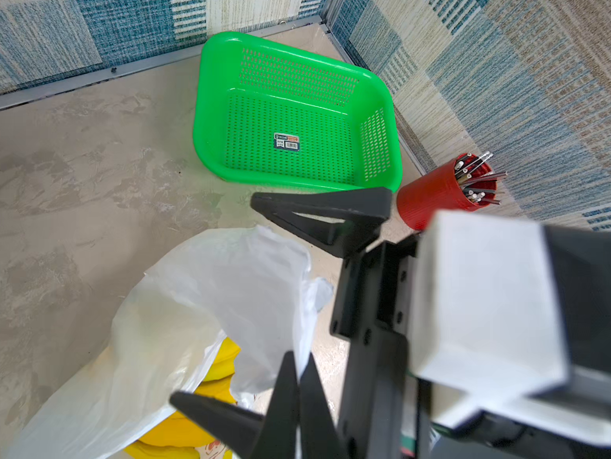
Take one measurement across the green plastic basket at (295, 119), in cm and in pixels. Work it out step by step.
Physical size ~ 37.3 cm
Opposite edges: (197, 103), (395, 124)
Apparent size = sqrt((395 - 197)**2 + (124 - 103)**2) = 199 px
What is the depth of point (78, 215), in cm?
39.7
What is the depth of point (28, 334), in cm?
34.2
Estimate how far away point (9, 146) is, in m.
0.394
